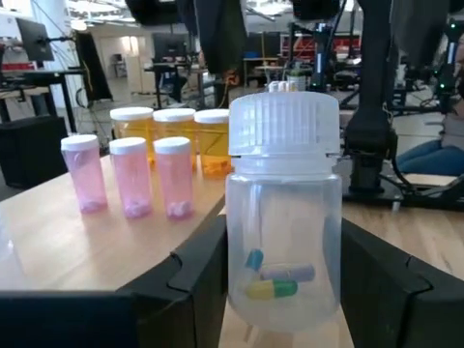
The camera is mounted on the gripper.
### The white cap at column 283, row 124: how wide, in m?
0.017

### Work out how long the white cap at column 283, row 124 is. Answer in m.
0.033

